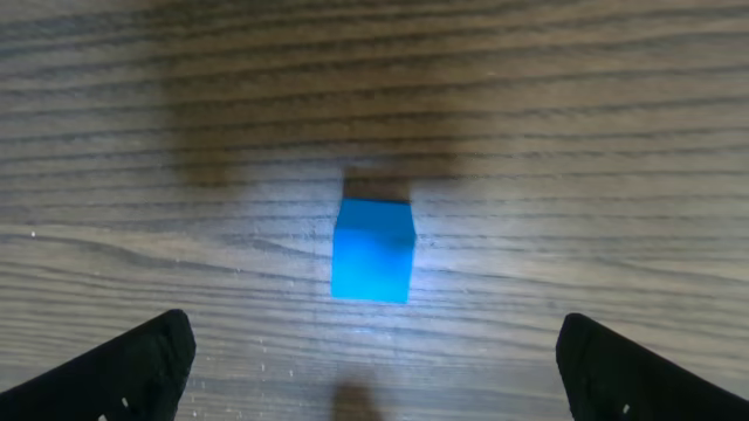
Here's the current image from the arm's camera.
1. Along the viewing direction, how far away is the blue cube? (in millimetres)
Estimated at 122 mm.
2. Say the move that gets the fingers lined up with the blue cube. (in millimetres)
Adjust 0 mm right and 10 mm up.
